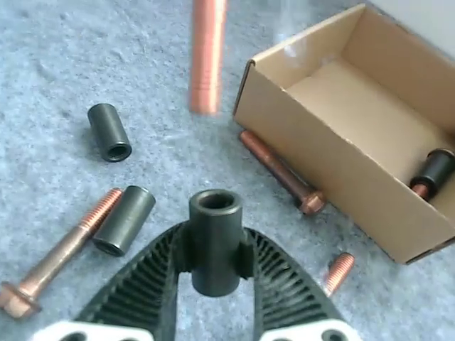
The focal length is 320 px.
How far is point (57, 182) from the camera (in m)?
0.180
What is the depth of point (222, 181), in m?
0.205
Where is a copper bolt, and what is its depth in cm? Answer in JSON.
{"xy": [311, 202], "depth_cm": 19.2}
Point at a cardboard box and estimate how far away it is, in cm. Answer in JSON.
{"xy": [351, 99], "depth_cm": 27.9}
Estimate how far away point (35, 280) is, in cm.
14.2
